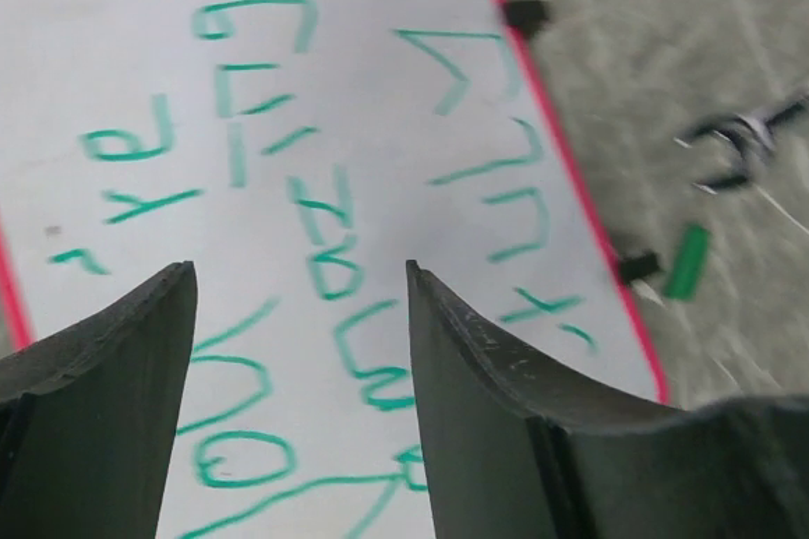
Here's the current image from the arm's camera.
Query: What's the lateral misalignment of the wrench relative to the jaws? Tell me briefly.
Result: Something like 233 mm right.
Query: does the gripper need to shift left to line up with the green-ended marker
Result: Nope.
Query: What is the remaining forward travel for the fingers to reach the green-ended marker? Tell me briefly.
Result: The green-ended marker: 115 mm.
Query: Could you estimate how far the wrench is from the camera? Tell me briefly.
Result: The depth is 323 mm.
